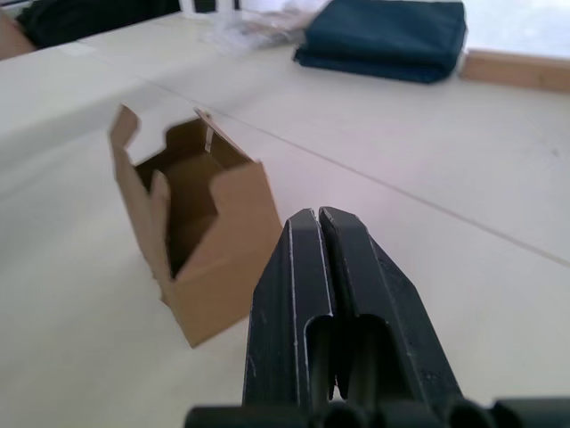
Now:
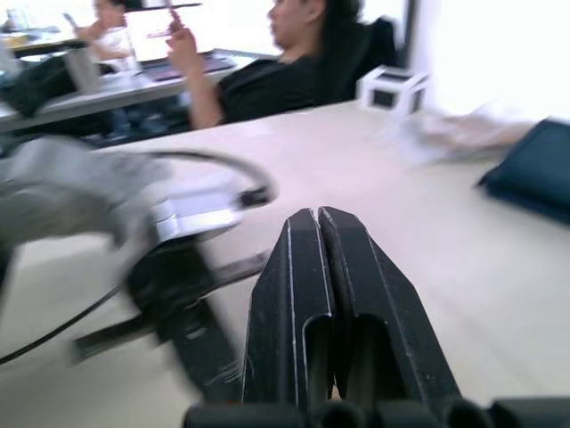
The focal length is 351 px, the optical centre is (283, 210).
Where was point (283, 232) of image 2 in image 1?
on the gripper
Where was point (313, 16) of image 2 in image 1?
out of view
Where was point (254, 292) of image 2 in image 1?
on the gripper
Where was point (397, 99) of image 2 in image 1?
[218, 3]
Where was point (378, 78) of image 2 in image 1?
out of view
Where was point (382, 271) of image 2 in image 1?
on the gripper
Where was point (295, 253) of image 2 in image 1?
on the gripper
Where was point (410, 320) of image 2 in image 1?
on the gripper
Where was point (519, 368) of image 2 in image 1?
[329, 159]
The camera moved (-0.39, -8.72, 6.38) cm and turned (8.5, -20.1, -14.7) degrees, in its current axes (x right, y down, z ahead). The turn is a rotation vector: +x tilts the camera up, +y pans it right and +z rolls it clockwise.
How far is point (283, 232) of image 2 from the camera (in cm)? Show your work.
In image 1: it moves with the camera, so can't triangulate
Depth by eye ≈ 8.1 cm
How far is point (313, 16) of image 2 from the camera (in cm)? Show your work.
In image 1: out of view, so can't triangulate
Depth by eye ≈ 90.4 cm
